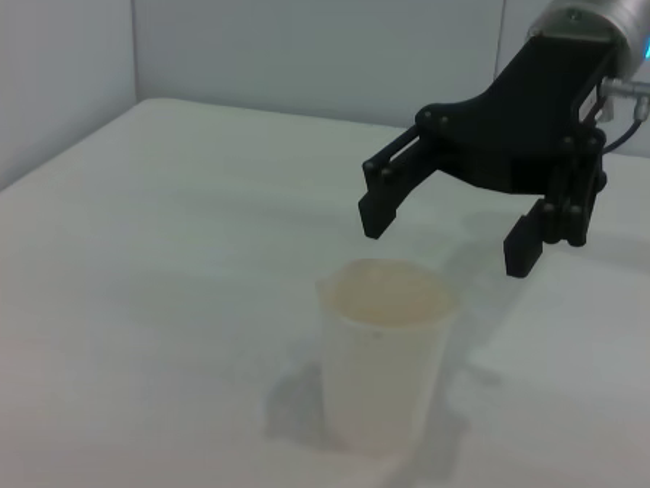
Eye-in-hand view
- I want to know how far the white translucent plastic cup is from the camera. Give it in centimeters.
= 41.2
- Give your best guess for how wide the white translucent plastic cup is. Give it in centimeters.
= 6.0
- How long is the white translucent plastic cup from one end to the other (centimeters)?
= 9.9
